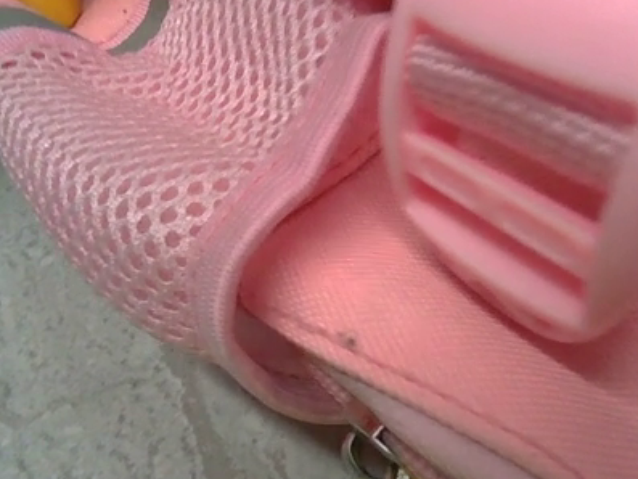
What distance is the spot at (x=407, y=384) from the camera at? Estimated at 6 centimetres.
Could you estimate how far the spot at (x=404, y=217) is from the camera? Approximately 7 centimetres.
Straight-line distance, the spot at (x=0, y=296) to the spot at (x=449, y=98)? About 13 centimetres.
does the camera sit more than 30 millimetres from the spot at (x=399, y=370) yes
